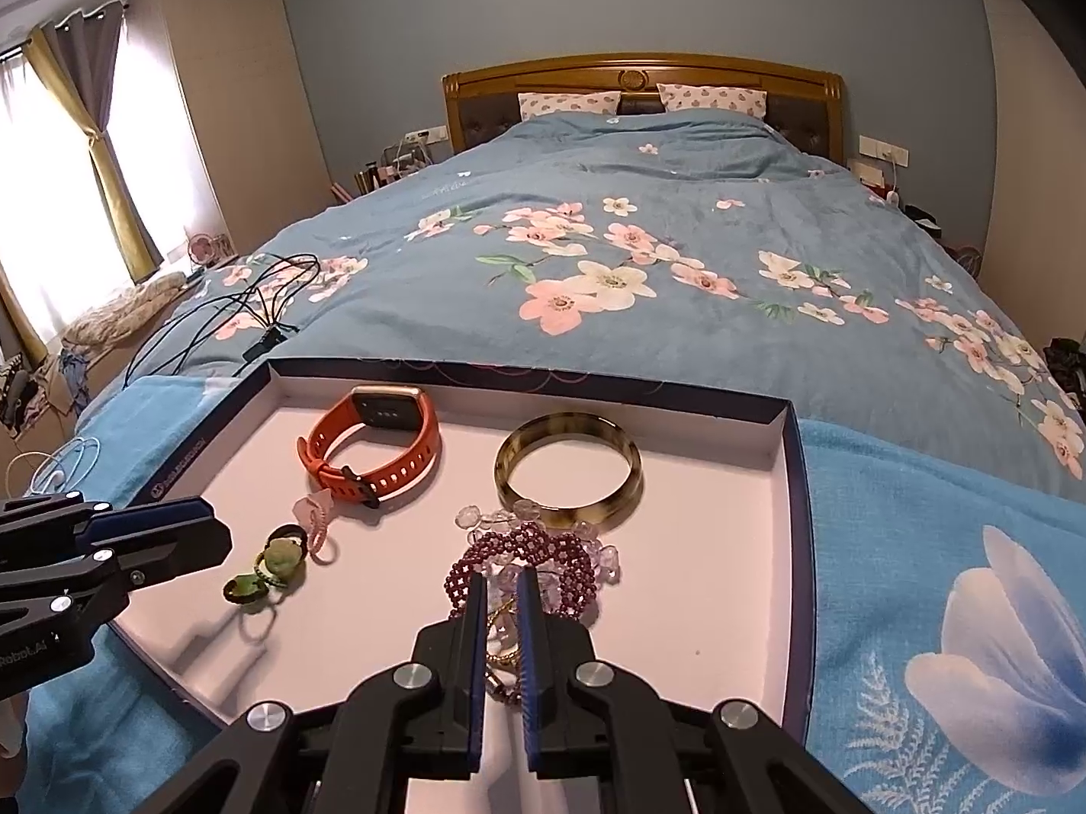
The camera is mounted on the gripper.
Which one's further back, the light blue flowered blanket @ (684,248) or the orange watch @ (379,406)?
light blue flowered blanket
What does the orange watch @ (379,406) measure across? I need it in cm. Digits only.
6.4
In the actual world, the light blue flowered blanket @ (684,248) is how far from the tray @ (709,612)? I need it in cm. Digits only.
61.9
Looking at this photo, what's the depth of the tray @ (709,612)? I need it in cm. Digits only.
14.5
